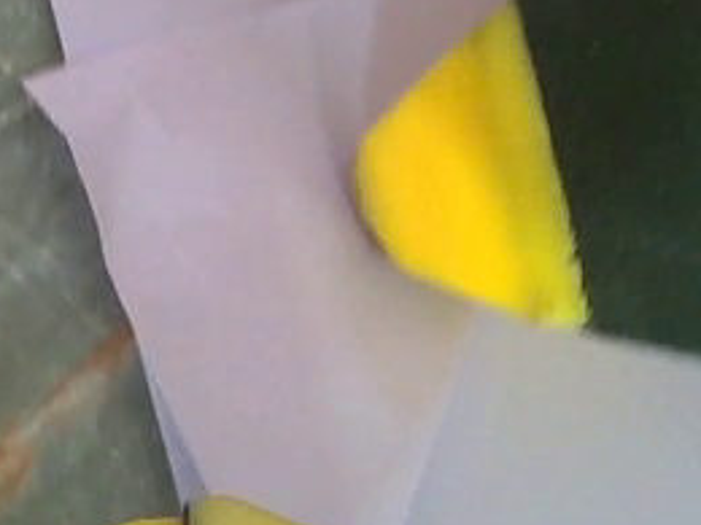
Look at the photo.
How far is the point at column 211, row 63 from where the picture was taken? The camera is 146 mm from the point at column 211, row 63.
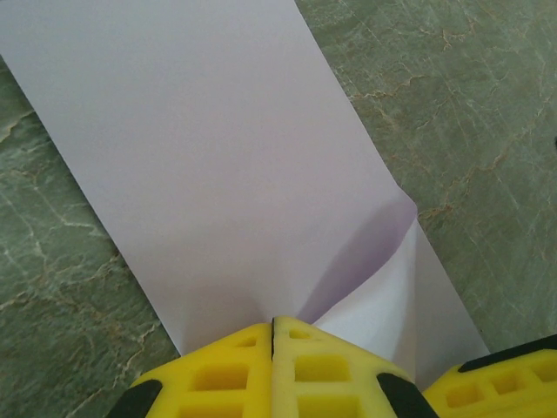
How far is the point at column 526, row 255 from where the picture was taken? The camera is 166 mm from the point at column 526, row 255.
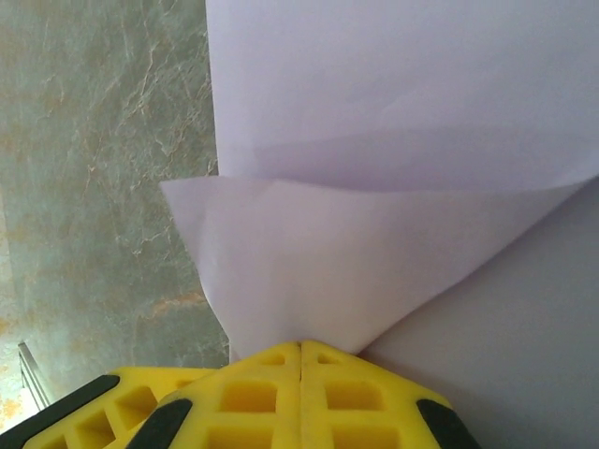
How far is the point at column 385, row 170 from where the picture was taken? The camera is 75 mm from the point at column 385, row 170.
